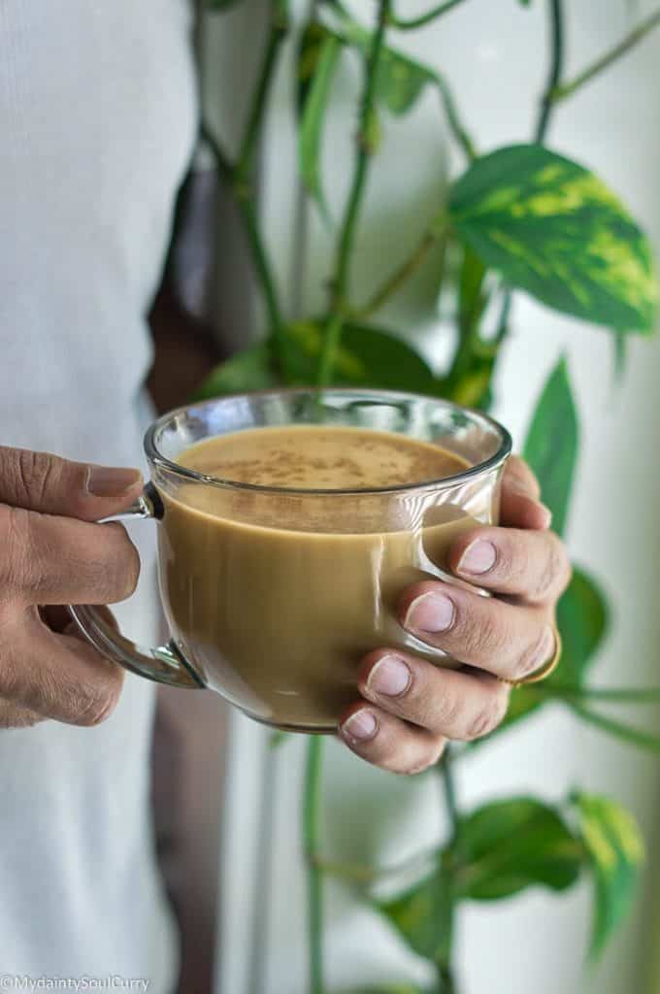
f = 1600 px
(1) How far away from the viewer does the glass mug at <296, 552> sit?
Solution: Approximately 45.2 centimeters.
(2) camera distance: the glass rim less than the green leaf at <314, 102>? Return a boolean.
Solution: True
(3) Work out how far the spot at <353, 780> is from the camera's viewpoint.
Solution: I'd say 80.9 centimeters.
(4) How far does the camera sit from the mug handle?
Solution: It's about 50.2 centimeters away.
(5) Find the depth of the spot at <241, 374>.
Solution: 69.0 centimeters.
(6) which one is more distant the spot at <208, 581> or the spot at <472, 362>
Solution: The spot at <472, 362>.
